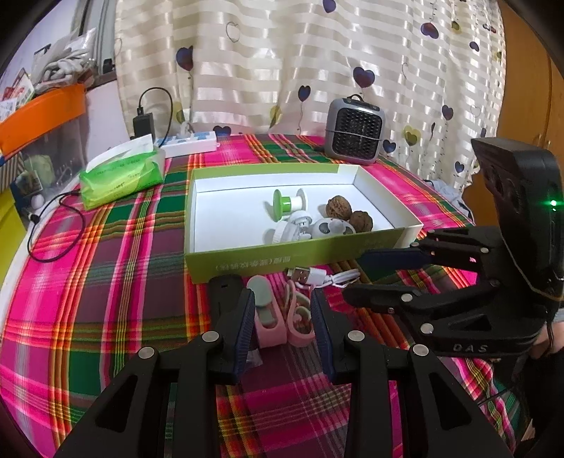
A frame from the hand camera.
1. I want to know how far the green box located at column 247, row 259 is from the camera. Use metres.
0.159 metres
2. The plaid table located at column 106, row 282 or the surface at column 268, row 125: which one is nearer the camera?
The plaid table located at column 106, row 282
3. Calculate the distance from the green box located at column 247, row 259 to the plaid table located at column 106, row 282. Use metres.
0.138 metres
4. I need the actual distance from the surface at column 268, row 125 to the surface at column 128, row 337, not the on-screen one. Use metres.
0.532 metres
5. How much further from the camera does the surface at column 128, row 337 appear to be than the surface at column 348, row 357? Use metres.
0.048 metres
6. Say the depth of the surface at column 304, row 266. Use metres.
0.186 metres
7. Depth of the surface at column 394, row 323 from the viewer? Use metres.
0.153 metres
